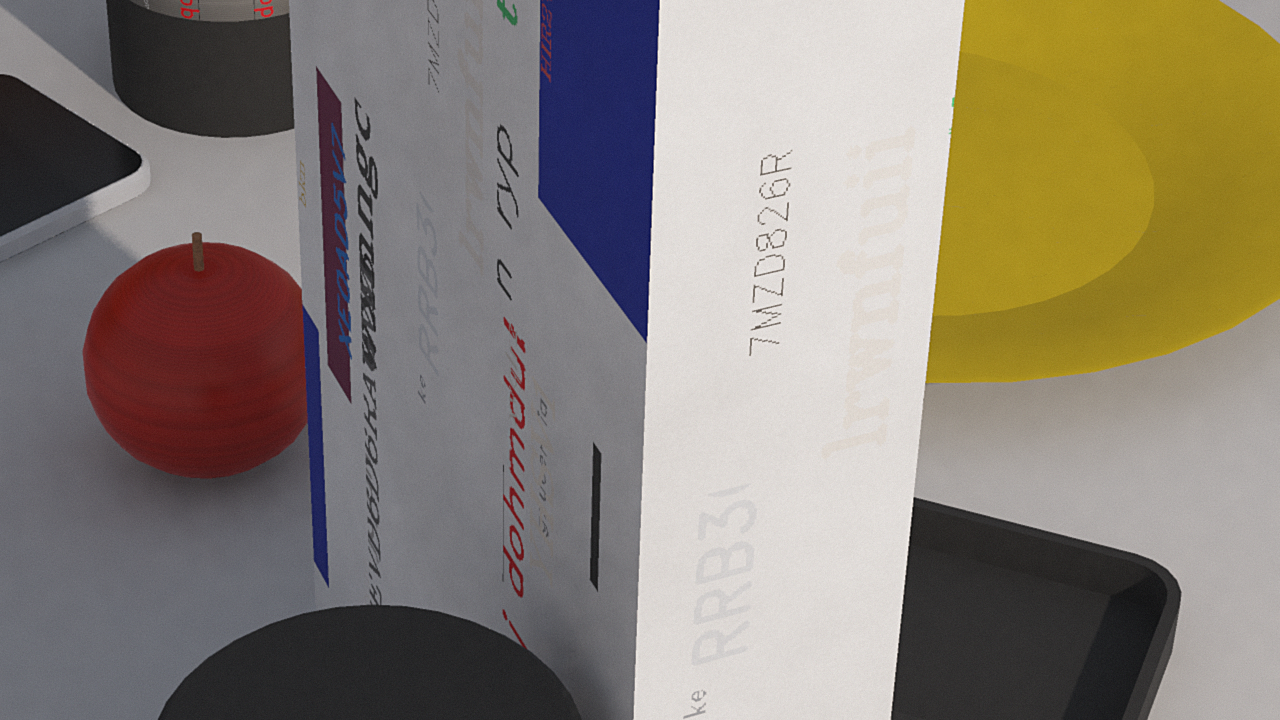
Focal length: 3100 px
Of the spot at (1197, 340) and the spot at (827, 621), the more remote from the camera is the spot at (1197, 340).
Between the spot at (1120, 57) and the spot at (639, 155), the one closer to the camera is the spot at (639, 155).
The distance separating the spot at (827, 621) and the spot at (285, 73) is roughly 41 cm.
